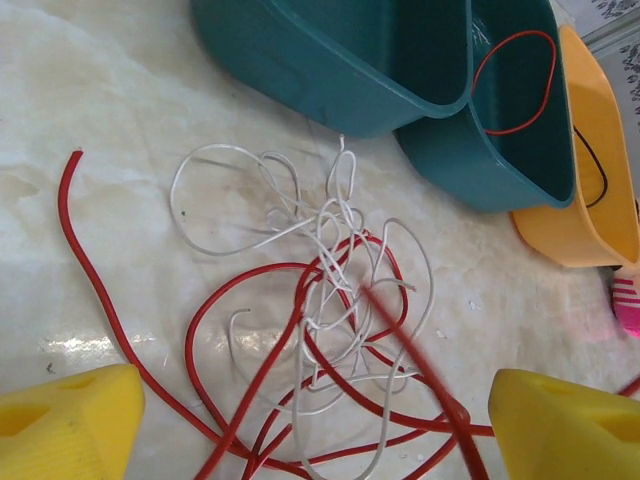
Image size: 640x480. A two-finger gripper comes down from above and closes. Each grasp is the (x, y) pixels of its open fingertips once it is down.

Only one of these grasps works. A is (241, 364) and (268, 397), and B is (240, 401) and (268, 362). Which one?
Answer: A

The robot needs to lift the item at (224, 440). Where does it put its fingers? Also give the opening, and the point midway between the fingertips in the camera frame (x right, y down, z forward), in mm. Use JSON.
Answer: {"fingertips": [[232, 363], [274, 394]], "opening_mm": 28, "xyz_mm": [-28, 64, 184]}

